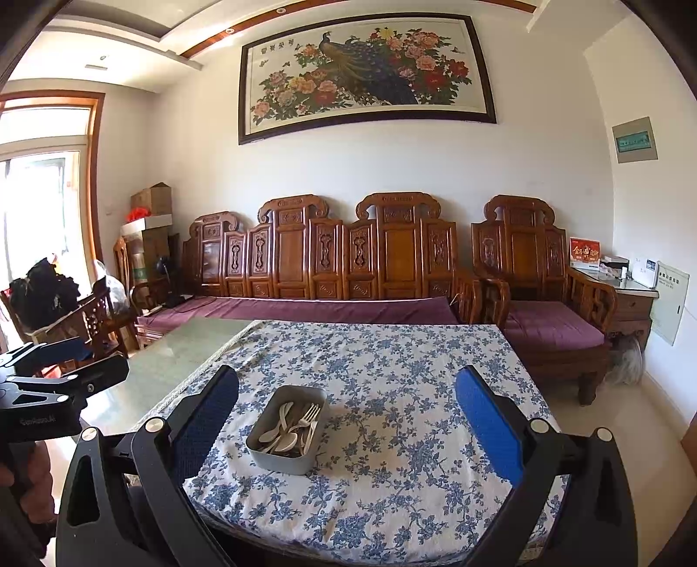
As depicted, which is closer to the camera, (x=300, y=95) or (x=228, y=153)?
(x=300, y=95)

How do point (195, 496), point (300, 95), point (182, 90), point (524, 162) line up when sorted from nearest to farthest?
point (195, 496)
point (524, 162)
point (300, 95)
point (182, 90)

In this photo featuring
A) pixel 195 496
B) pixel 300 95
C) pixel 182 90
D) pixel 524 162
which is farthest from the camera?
pixel 182 90

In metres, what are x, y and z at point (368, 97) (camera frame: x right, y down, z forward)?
(0.144, -1.280, 1.406)

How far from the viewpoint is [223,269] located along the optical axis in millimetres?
1894

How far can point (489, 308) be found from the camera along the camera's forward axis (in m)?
1.12

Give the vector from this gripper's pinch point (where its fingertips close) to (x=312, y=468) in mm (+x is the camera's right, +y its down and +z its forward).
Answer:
(-63, 282, 288)

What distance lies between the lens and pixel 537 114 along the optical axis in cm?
116.7

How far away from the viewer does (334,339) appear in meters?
0.92

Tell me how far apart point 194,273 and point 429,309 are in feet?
5.92

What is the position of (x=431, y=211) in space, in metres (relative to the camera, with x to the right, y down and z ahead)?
(0.511, -0.503, 1.517)

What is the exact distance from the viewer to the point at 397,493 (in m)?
0.35

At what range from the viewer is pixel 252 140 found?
1.65 metres

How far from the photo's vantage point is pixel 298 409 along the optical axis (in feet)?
1.89

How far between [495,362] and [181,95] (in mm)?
3055

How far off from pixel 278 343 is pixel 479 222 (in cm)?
138.1

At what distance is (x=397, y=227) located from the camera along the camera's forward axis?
1583 mm

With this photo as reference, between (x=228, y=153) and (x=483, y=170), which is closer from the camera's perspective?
(x=483, y=170)

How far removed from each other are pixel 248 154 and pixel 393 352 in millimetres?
1739

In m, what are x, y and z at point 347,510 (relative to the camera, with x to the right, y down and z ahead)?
(0.002, 0.343, 0.325)

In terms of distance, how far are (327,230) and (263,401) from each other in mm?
1271

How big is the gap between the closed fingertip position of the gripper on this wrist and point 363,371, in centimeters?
62.0

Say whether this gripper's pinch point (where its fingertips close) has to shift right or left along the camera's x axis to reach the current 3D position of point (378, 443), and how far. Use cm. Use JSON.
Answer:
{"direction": "right", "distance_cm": 6.1}

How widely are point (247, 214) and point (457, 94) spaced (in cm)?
170.2

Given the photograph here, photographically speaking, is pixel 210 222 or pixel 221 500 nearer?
pixel 221 500

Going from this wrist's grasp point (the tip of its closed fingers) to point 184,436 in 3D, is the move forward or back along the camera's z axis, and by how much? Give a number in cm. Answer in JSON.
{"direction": "back", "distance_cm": 6.2}

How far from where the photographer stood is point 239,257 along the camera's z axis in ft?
6.08
